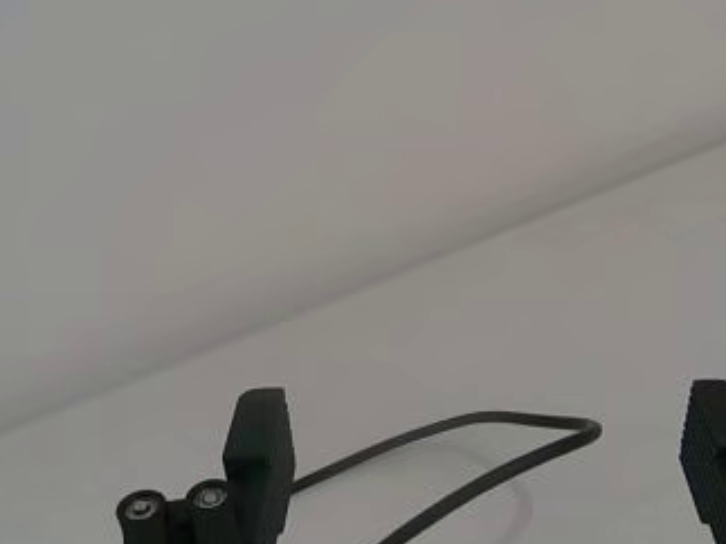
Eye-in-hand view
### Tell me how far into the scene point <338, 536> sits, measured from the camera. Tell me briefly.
Point <338, 536> is at a depth of 15.5 inches.

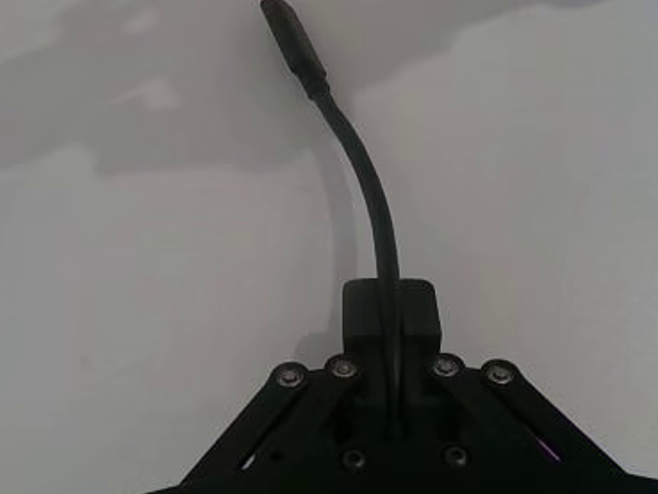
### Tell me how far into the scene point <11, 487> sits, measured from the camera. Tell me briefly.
Point <11, 487> is at a depth of 7.0 inches.

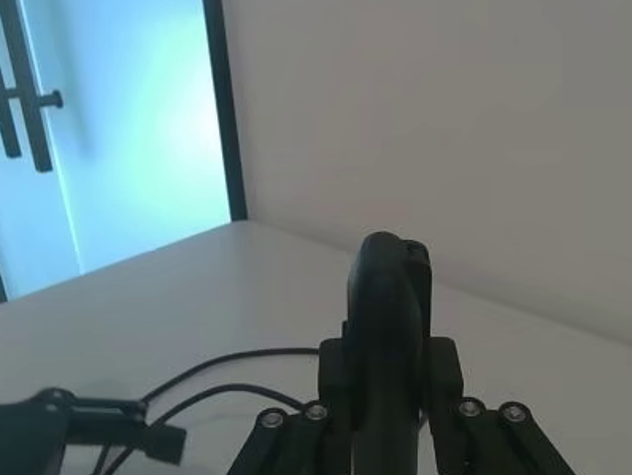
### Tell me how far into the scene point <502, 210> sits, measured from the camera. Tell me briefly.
Point <502, 210> is at a depth of 22.9 inches.

